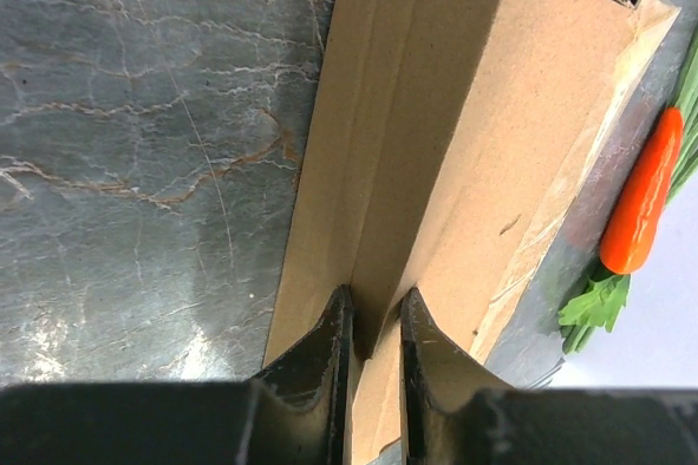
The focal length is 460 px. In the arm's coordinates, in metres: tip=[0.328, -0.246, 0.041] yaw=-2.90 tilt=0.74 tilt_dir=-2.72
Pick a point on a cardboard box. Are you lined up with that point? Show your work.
Cardboard box: pixel (476, 85)
Going straight down, the gripper lands at: (316, 250)
Error right in the picture ≈ 0.010 m
Error up in the picture ≈ 0.076 m
Picture right, in the arm's axes = (cos(yaw), sin(yaw)) = (cos(-2.90), sin(-2.90)) = (-0.971, -0.239)
Picture up, in the arm's axes = (-sin(yaw), cos(yaw)) = (0.239, -0.971)
Move = error right · picture right + error up · picture up = 0.010 · (-0.971, -0.239) + 0.076 · (0.239, -0.971) = (0.008, -0.076) m
Target = tip + move = (0.328, -0.246) + (0.008, -0.076) = (0.336, -0.322) m
Length of the move = √(0.008² + (-0.076)²) = 0.076 m
Lined up (within 0.02 m)? 0.076 ≥ 0.02, so no
